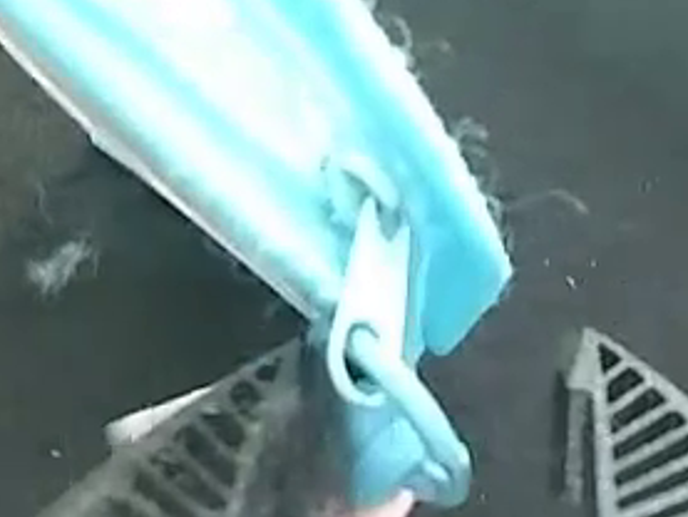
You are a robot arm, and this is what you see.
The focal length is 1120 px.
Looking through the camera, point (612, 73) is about 0.39 m away.
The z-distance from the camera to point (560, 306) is 0.33 m.
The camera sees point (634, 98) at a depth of 0.39 m.
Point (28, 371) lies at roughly 0.28 m from the camera.
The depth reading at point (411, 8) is 0.38 m.
